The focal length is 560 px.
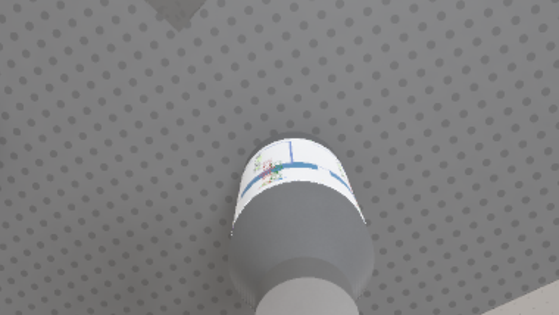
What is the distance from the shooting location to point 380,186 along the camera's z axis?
285 mm

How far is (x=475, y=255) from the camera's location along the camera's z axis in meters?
0.296

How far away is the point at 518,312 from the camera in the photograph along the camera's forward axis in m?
1.218

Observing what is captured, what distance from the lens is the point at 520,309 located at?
1.216 metres

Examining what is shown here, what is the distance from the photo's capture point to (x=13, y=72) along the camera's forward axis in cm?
26.9

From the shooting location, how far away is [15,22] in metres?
0.262

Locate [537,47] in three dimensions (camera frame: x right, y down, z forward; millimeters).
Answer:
(118, -50, 268)

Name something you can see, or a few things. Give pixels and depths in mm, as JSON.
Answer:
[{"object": "bottle", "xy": [300, 250], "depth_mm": 170}]

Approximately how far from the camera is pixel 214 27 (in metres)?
0.264

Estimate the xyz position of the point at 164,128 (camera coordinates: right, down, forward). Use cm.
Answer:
(-5.7, -1.4, 27.7)

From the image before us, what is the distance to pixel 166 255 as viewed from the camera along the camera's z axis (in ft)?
0.967
